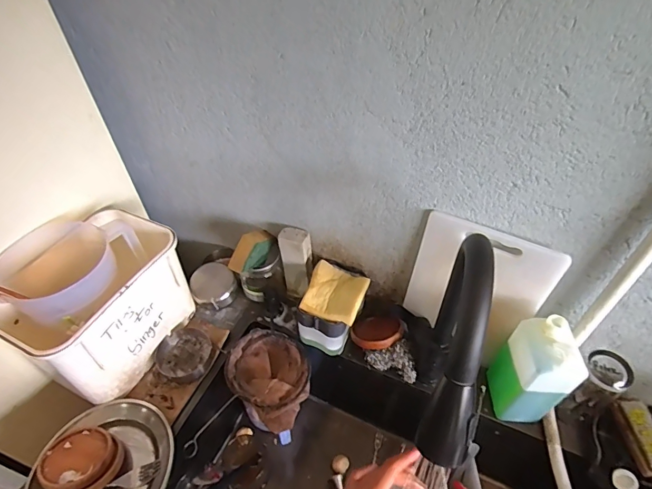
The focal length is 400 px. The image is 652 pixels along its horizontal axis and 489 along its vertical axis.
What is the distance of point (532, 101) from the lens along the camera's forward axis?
0.45m

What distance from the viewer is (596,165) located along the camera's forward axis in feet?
1.53

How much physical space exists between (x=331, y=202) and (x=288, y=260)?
17.0 centimetres

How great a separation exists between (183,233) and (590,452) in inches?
34.15

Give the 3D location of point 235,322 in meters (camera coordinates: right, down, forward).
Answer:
(-0.188, 0.161, 0.818)

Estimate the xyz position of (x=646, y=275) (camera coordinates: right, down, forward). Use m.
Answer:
(0.422, 0.041, 0.541)

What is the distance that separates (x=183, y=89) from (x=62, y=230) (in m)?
0.32

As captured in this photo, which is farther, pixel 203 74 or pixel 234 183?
pixel 234 183

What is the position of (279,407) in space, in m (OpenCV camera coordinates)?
(-0.080, 0.277, 0.673)

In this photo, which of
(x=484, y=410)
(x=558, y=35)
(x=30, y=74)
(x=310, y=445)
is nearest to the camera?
(x=558, y=35)

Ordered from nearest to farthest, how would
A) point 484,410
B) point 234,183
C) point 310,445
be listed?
point 484,410 < point 234,183 < point 310,445

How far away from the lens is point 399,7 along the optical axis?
0.44 metres

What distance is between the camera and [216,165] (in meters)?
0.75

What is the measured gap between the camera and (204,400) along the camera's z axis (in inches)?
32.40

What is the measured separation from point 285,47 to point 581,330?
0.58 meters

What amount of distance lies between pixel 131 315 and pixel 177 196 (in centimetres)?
31.0

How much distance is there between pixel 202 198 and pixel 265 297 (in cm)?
25.2

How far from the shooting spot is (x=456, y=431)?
1.302 ft

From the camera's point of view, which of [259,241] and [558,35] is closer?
[558,35]

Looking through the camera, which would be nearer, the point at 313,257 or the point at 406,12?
the point at 406,12

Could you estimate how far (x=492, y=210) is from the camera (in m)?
0.56

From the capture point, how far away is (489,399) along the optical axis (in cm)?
69.2

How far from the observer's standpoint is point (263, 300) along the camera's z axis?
80.3 cm
